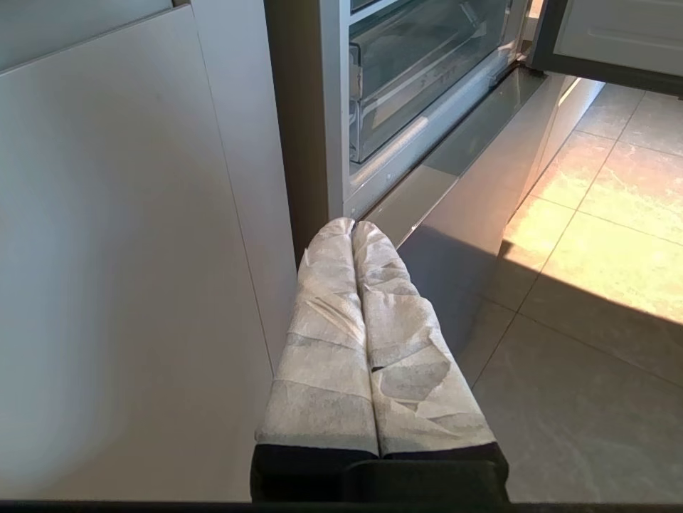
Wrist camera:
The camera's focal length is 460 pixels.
larger camera distance point (536, 284) or point (107, 383): point (536, 284)
the cabinet panel seen at (55, 271) compared to point (558, 305), nearer: cabinet panel seen at (55, 271)
point (237, 420) range from camera (inches): 19.4
point (637, 335) compared to point (238, 302), nearer: point (238, 302)
camera depth of point (228, 179) (inches): 13.4
true distance the cabinet panel seen at (55, 271) to point (228, 179) (inches): 5.4
